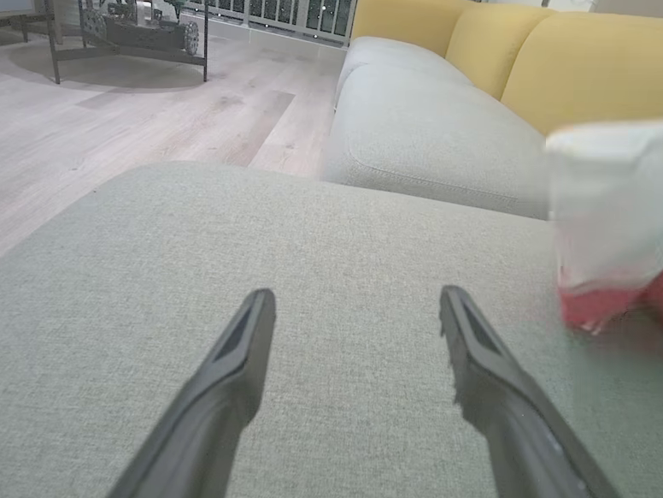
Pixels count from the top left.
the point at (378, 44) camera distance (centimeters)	201.5
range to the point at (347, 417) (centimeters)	23.0
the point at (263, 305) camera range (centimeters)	9.5
